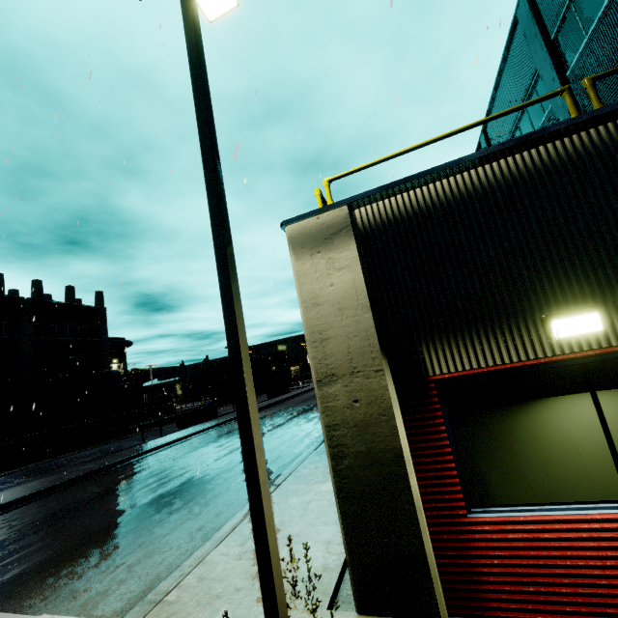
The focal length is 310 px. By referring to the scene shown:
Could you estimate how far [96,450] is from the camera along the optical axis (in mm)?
23562

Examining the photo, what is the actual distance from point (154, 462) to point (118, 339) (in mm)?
50415

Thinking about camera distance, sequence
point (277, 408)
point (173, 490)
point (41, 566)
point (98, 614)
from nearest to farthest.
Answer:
point (98, 614) → point (41, 566) → point (173, 490) → point (277, 408)

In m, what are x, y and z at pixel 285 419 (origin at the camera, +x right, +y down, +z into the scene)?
(-1.64, 7.65, 21.39)

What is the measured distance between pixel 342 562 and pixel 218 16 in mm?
9834

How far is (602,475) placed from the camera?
323 cm

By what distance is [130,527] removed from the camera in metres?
7.93

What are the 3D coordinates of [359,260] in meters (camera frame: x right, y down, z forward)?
(0.66, -0.64, 4.03)

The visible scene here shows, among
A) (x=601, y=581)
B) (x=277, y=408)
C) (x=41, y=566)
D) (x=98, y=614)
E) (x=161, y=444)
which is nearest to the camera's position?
(x=601, y=581)

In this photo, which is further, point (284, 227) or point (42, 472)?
point (42, 472)

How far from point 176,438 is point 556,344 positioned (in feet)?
71.1

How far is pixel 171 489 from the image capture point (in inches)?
415

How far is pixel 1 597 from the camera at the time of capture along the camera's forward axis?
5.84 m

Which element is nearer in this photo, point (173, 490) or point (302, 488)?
point (302, 488)

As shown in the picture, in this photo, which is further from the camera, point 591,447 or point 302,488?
point 302,488

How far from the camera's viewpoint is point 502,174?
376cm

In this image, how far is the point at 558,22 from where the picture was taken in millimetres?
10297

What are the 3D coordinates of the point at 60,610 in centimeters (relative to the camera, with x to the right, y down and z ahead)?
(-410, 498, 510)

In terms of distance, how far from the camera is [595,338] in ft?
10.8

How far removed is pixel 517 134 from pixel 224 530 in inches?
789

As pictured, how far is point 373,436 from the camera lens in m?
3.71

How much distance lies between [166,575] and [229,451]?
9480mm

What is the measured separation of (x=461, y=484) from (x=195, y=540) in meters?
5.94
